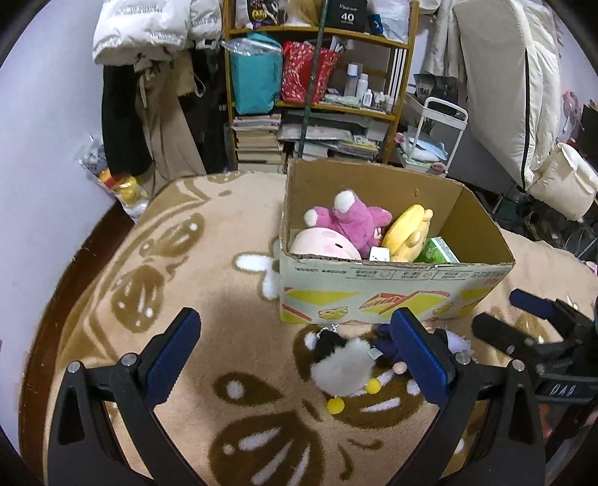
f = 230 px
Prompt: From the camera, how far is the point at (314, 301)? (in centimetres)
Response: Maybe 19.0 centimetres.

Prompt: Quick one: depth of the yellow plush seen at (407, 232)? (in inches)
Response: 9.1 inches, roughly.

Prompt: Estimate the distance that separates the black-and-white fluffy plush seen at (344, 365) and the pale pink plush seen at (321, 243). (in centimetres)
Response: Approximately 11.0 centimetres.

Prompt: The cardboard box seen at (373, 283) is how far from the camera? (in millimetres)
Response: 167 millimetres from the camera.

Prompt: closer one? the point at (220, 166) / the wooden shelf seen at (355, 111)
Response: The closer one is the wooden shelf seen at (355, 111).

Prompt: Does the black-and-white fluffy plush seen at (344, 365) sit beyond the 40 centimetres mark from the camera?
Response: No.

